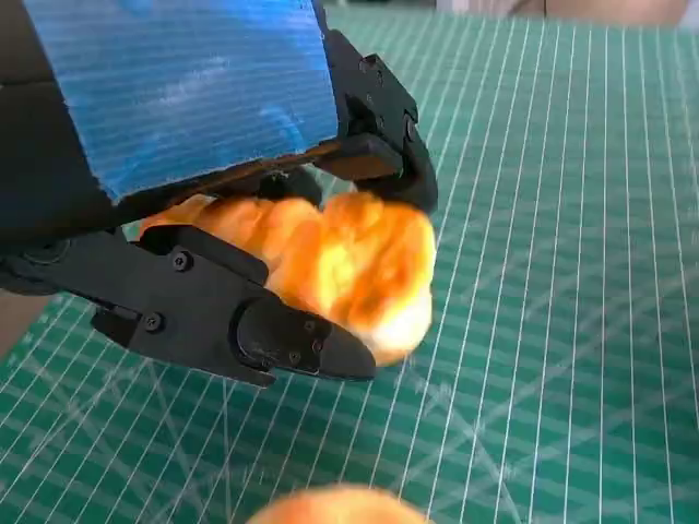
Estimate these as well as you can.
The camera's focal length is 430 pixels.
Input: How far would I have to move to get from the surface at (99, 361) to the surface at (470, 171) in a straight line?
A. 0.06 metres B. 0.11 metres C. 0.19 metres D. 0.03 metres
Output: C
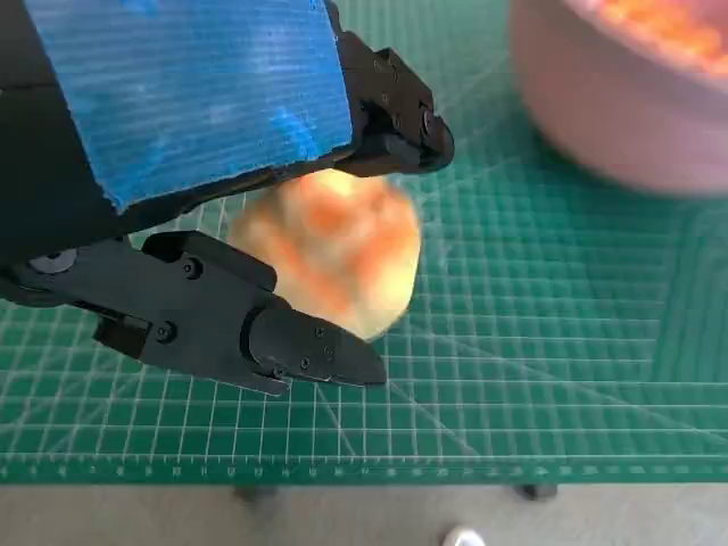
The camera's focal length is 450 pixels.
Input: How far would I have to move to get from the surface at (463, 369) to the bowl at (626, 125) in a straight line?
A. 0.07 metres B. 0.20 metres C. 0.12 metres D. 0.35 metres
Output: C
